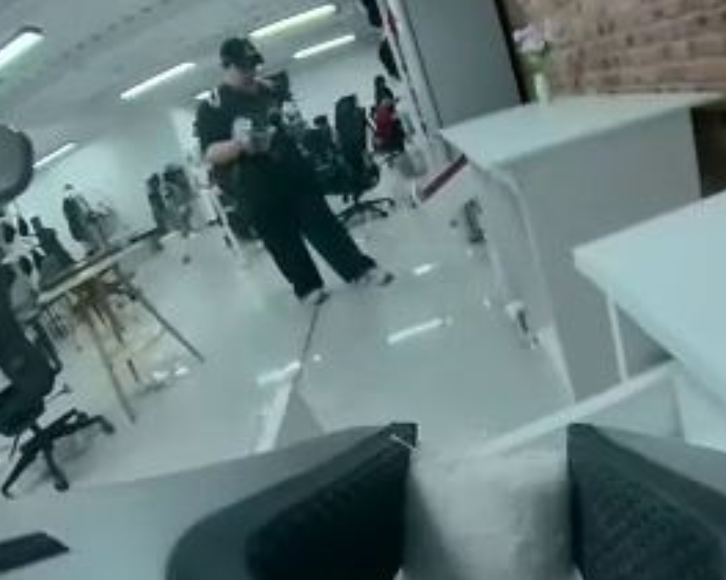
Query: In this image, which is closer: the point at <213, 108> or the point at <342, 243>?
Result: Going with the point at <213, 108>.
Query: Tell which is farther away: the point at <523, 342> or the point at <169, 182>.
Result: The point at <169, 182> lies farther out.
Query: Please compute the straight-line distance between the point at <342, 243> and the point at <257, 270>. In feet, please.
Result: Roughly 4.6 feet.
Query: What is the direct line distance between the point at <600, 372> and the point at <213, 108>, in feet?
Result: Roughly 6.5 feet.
Query: I need to know which is nearer the camera, the point at <257, 270> or the point at <600, 372>.
Result: The point at <600, 372> is in front.
Query: How far into the scene is the point at <622, 122>, counting from the camera, in feet?
Result: 2.3 feet, roughly.
